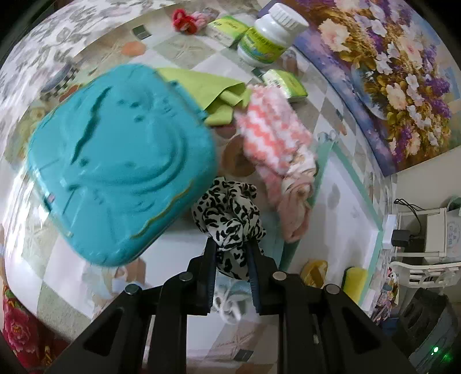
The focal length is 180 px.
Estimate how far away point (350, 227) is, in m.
0.27
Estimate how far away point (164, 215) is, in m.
0.06
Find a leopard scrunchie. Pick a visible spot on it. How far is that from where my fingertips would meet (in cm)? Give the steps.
Where the fingertips would meet: pixel (229, 243), depth: about 13.1 cm
Leopard scrunchie: pixel (228, 216), depth: about 11.7 cm
Forward = object depth - fingertip depth = 11.7 - 13.1 = -1.4 cm
Right of the fingertips: about 0.0 cm
Down from the fingertips: about -2.3 cm
Distance = sqrt(forward^2 + right^2 + down^2) = sqrt((-1.4)^2 + 0.0^2 + (-2.3)^2) = 2.7 cm
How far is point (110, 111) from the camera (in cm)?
5.2
